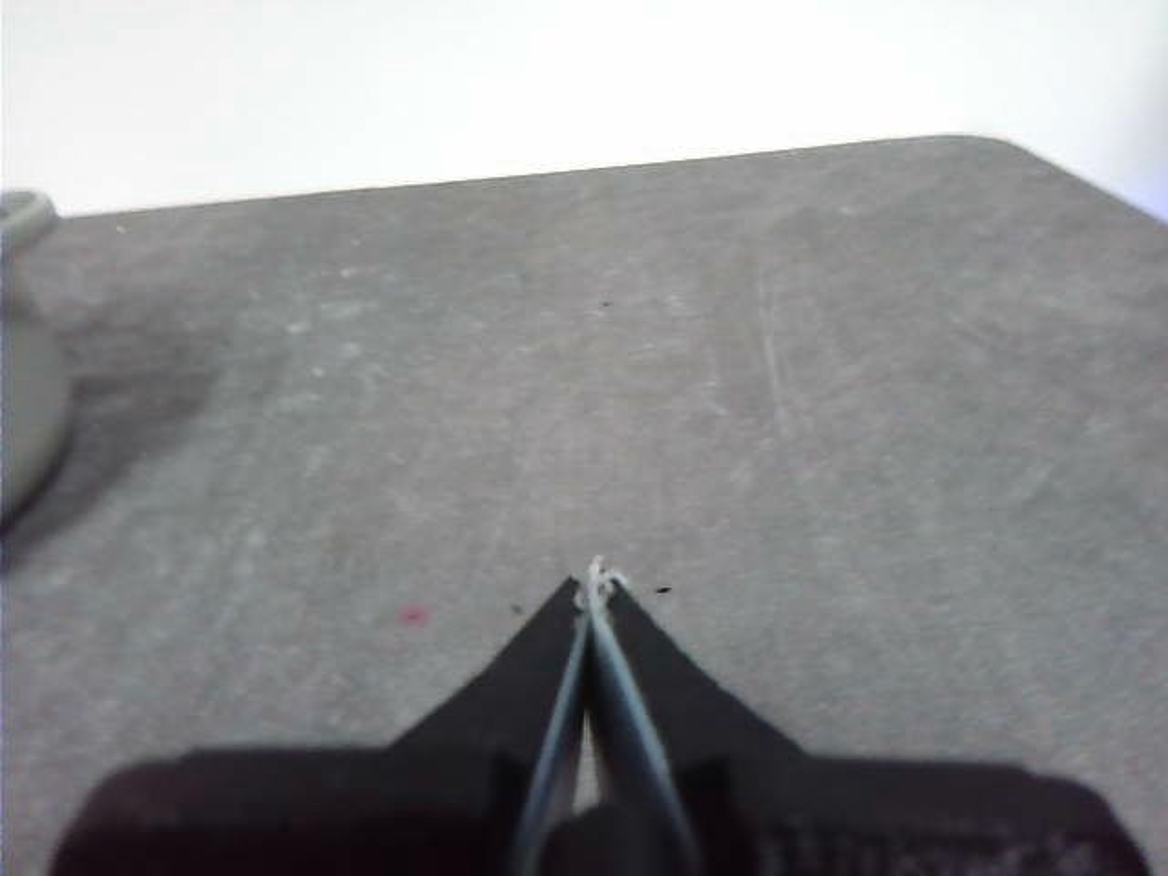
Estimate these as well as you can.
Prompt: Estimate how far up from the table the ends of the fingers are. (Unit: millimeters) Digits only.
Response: 117

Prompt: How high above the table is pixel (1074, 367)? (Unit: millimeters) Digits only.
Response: 0

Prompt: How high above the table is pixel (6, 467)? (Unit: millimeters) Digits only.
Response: 35

